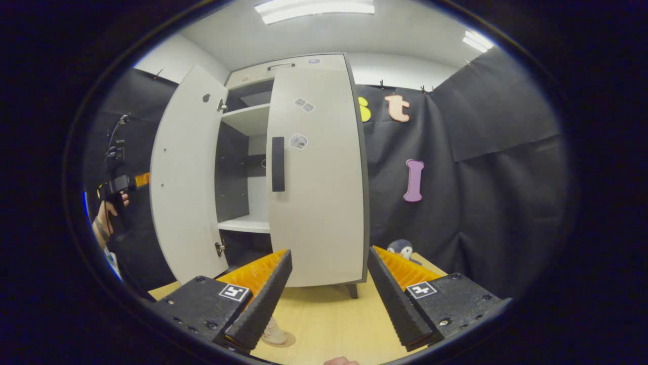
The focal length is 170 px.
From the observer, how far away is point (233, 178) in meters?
0.61

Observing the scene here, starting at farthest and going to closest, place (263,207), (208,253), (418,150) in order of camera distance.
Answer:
(418,150), (263,207), (208,253)

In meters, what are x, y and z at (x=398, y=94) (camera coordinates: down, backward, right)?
(-0.785, -0.948, 0.556)

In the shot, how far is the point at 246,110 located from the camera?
44.9 cm

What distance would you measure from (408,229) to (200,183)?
1.12 metres

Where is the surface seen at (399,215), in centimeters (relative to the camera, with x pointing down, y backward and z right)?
(20.5, -93.0, 46.7)

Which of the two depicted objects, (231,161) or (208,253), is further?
(231,161)

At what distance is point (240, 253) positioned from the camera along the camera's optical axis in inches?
23.13

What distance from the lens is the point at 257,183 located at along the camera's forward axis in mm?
717

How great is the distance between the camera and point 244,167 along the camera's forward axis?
0.70 meters

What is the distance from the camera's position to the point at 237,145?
61.4 centimetres

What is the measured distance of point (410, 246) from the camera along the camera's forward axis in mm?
525

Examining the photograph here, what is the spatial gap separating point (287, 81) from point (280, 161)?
0.34 meters

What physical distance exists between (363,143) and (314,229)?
294 millimetres

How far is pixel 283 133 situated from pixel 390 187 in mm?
744

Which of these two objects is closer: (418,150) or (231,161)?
(231,161)

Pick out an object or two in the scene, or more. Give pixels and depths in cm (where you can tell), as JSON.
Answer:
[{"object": "small clear plastic bottle", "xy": [276, 333]}, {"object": "pale wooden table", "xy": [334, 319]}, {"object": "straight black bar handle", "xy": [278, 163], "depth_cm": 38.5}, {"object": "white inner shelf", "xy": [245, 222], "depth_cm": 55.9}, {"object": "soft penguin toy", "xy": [402, 248], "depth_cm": 52.6}]

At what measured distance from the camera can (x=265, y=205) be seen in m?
0.72
